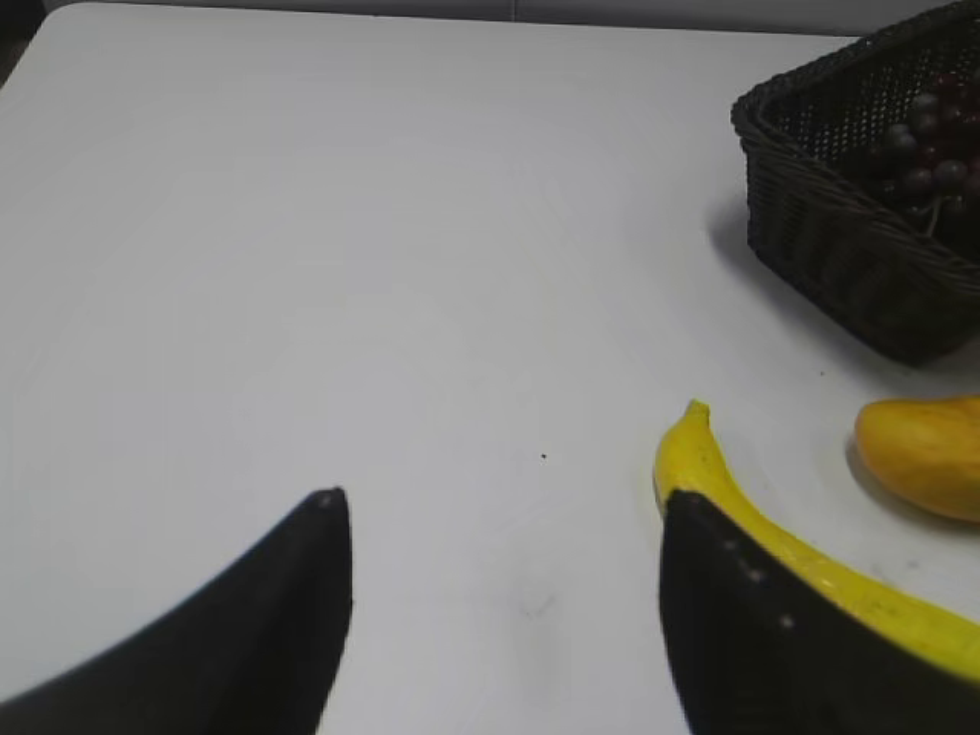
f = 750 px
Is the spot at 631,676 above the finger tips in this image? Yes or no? No.
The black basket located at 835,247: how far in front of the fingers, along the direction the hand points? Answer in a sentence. Depth-wise, along the approach, the black basket located at 835,247 lies in front of the fingers by 12.3 inches.
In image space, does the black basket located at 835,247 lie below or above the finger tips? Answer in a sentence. The black basket located at 835,247 appears above the finger tips in the image.
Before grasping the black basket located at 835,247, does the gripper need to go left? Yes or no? No
